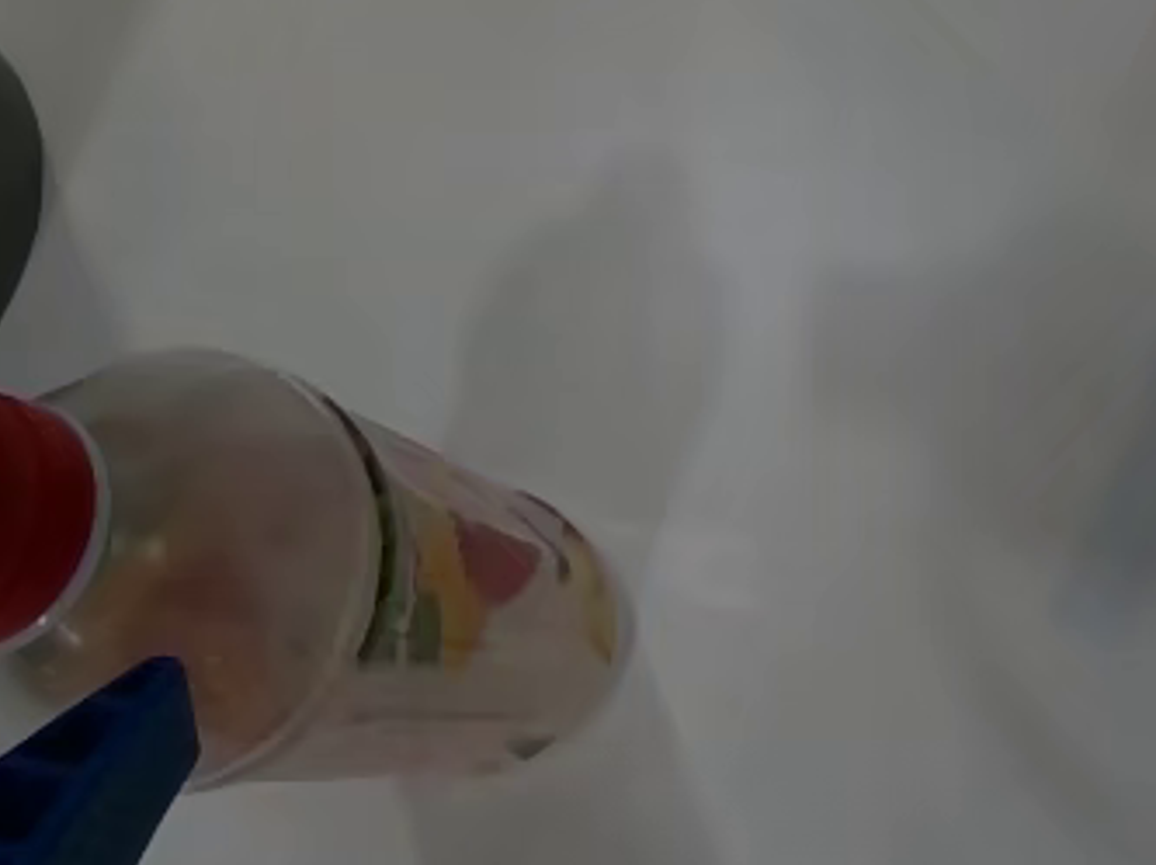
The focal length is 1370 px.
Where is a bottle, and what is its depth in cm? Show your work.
Position in the image: (338, 578)
Edges: (260, 366), (260, 779)
Size in pixels = 779 − 366 = 413 px
Physical size ≈ 6.2 cm
Depth = focal length × physical size ÷ size in pixels = 1370 × 6.2 ÷ 413 = 20.6 cm
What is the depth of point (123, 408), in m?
0.192
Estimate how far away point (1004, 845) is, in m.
0.309
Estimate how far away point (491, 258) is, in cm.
37.9
